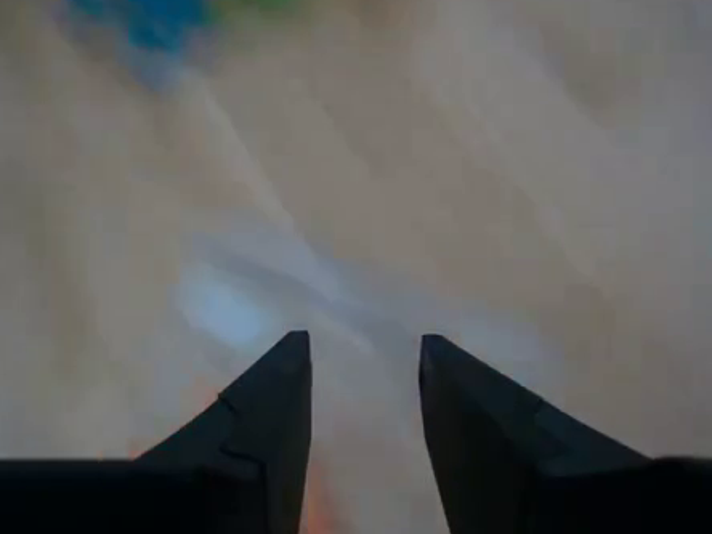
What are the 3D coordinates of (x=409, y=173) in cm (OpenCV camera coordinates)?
(2.4, -4.2, 24.1)

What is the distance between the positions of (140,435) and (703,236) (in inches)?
10.25

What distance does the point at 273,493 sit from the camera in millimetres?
64

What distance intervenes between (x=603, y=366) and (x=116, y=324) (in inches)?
9.25

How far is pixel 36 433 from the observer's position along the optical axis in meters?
0.28

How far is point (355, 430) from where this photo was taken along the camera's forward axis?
0.22 meters

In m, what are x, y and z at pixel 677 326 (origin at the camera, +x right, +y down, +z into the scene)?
(0.114, 0.021, 0.195)

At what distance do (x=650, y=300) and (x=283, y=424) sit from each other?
0.577 feet

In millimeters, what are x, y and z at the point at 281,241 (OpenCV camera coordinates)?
(-37, -13, 254)

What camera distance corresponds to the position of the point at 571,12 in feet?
0.77

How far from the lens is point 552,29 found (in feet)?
0.77

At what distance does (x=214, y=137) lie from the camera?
0.28 m

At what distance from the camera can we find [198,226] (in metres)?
0.27

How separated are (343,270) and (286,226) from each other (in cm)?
3.9

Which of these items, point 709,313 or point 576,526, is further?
point 709,313

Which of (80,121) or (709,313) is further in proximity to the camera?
(80,121)

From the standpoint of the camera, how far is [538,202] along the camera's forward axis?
0.722ft

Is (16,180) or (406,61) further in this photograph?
(16,180)

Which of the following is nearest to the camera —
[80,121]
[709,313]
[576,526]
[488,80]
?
[576,526]

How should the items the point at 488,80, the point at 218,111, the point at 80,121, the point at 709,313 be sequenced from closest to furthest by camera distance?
1. the point at 709,313
2. the point at 488,80
3. the point at 218,111
4. the point at 80,121

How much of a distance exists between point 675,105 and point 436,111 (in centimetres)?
9.3

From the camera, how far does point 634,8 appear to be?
22.5 cm

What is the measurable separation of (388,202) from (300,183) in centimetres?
4.7
